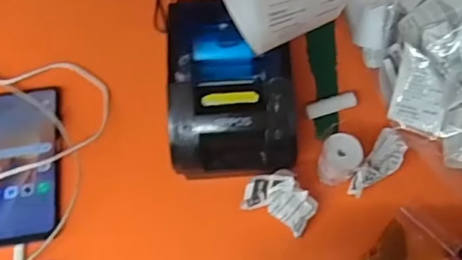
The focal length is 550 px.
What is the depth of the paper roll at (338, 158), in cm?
56.9
